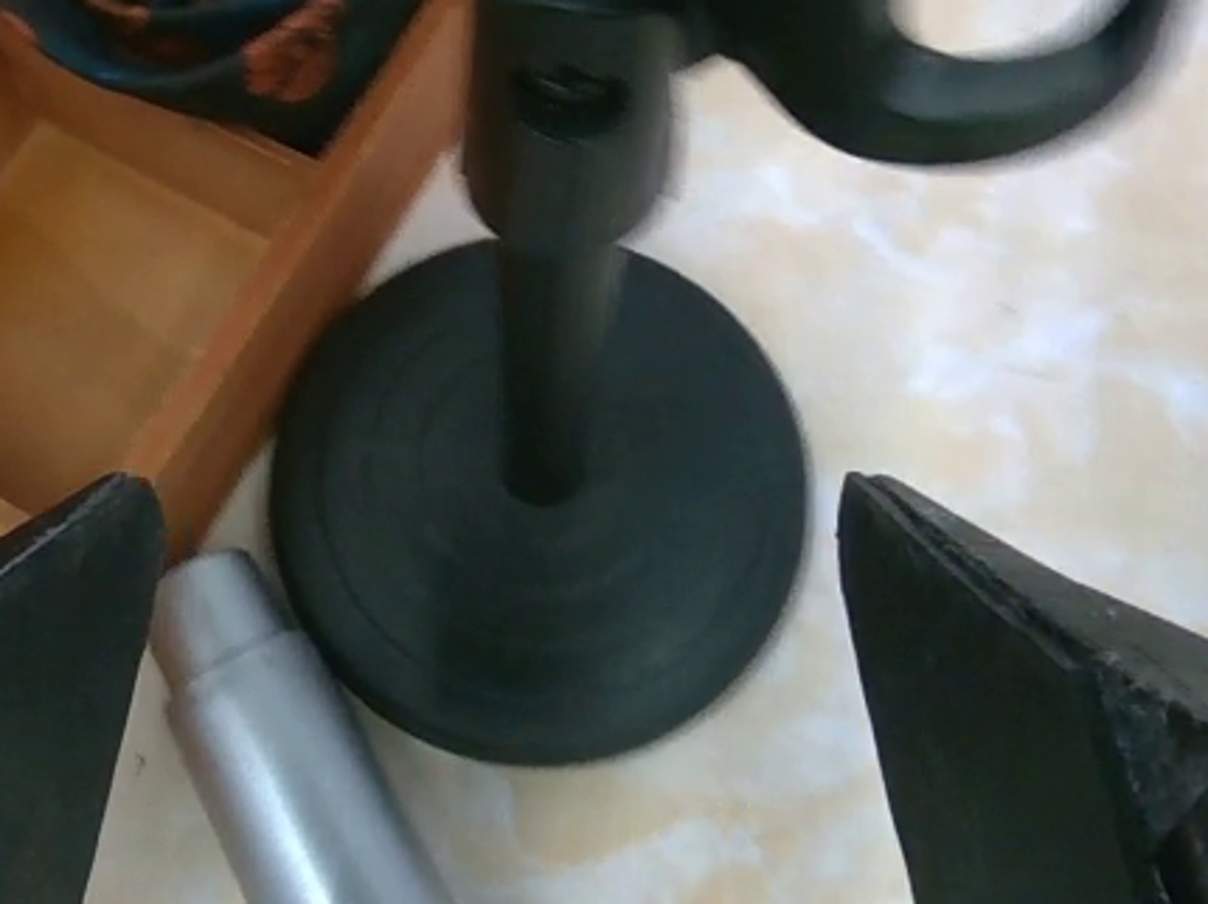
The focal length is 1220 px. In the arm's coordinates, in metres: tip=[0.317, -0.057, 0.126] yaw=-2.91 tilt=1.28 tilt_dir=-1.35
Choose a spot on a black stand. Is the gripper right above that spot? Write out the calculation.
Black stand: at (540, 473)
Spot straight below the gripper: (477, 641)
Error right in the picture ≈ 0.011 m
Error up in the picture ≈ 0.027 m
Picture right, in the arm's axes = (cos(yaw), sin(yaw)) = (cos(-2.91), sin(-2.91)) = (-0.973, -0.230)
Picture up, in the arm's axes = (-sin(yaw), cos(yaw)) = (0.230, -0.973)
Move = error right × picture right + error up × picture up = 0.011 × (-0.973, -0.230) + 0.027 × (0.230, -0.973) = (-0.004, -0.029) m
Goal = tip + move = (0.317, -0.057) + (-0.004, -0.029) = (0.313, -0.086) m
Distance to move = √((-0.004)² + (-0.029)²) = 0.029 m
Lined up (within 0.02 m)? 0.029 ≥ 0.02, so no
